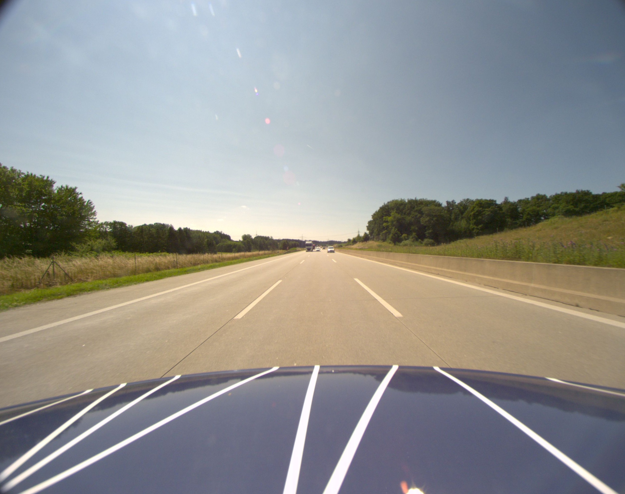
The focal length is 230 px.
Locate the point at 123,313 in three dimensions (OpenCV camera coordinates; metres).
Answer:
(-5.30, 1.85, 6.60)

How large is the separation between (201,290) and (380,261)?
1688 cm

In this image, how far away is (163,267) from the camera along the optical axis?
19.9 metres

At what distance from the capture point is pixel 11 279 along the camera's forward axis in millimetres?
12071

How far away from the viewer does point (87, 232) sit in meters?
38.5

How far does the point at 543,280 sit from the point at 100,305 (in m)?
13.1

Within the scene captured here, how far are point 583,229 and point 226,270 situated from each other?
46.6 meters

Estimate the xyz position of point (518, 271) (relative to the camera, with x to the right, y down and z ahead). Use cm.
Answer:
(622, 75, 684)

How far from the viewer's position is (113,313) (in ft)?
21.6

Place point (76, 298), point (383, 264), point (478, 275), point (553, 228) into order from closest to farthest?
1. point (478, 275)
2. point (76, 298)
3. point (383, 264)
4. point (553, 228)

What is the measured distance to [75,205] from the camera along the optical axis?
38.7 metres

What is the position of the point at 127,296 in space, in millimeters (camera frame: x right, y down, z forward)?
(-7017, 1888, 8967)

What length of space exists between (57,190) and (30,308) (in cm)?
4559

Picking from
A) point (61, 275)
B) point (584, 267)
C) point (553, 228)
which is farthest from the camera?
point (553, 228)

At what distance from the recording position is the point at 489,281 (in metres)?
7.96

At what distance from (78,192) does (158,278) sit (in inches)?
1572

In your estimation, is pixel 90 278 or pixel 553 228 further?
pixel 553 228

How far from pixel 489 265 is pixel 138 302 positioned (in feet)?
40.0

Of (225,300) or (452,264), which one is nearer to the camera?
(225,300)

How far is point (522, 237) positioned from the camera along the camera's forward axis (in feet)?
128

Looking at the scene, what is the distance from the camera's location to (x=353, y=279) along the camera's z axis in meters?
11.3

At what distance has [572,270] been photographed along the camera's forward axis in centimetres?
578

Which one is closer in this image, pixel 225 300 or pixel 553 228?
pixel 225 300
